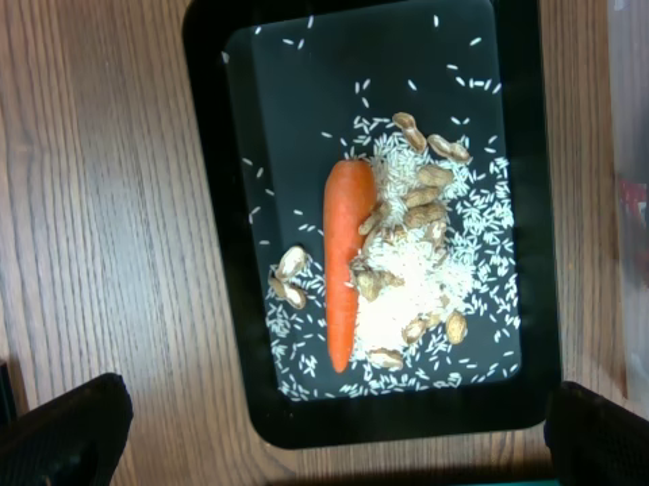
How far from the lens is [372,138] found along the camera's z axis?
27.3 cm

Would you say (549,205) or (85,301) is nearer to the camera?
(549,205)

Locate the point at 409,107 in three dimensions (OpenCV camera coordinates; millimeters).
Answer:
(52, -84, 269)

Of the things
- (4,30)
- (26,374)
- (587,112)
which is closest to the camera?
(587,112)

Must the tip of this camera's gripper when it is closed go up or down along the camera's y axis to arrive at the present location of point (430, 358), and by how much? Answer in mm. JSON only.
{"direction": "down", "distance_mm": 43}

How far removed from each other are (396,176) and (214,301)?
14.8 cm

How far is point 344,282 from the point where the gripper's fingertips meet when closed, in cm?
17.2

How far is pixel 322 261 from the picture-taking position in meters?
0.287

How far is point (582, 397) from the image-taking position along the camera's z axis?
8.3 cm

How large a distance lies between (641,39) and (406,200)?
17.0 cm

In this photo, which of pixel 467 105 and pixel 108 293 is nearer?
pixel 467 105

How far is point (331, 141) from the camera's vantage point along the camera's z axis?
27.6 centimetres

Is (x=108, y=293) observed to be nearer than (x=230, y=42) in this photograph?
No

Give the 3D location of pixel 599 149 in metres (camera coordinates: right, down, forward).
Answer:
(0.171, -0.058, 0.265)

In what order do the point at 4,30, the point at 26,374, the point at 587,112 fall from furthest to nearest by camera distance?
the point at 26,374, the point at 4,30, the point at 587,112

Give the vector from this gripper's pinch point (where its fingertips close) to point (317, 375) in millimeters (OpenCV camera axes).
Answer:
(-7, 57, 205)

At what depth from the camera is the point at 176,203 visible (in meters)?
0.293

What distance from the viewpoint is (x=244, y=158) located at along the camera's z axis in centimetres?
28.2

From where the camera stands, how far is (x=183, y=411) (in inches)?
12.48

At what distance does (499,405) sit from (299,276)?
15.8cm

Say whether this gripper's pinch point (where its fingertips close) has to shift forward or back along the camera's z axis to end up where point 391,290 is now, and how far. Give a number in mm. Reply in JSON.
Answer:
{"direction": "forward", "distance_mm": 176}

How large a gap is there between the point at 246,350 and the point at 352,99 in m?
0.175

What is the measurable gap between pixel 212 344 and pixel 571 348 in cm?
24.2

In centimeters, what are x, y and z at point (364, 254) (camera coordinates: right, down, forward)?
(2.4, 0.7, 25.8)

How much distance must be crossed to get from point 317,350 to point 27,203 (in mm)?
220

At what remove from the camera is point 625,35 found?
0.833 feet

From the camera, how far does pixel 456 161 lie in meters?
0.270
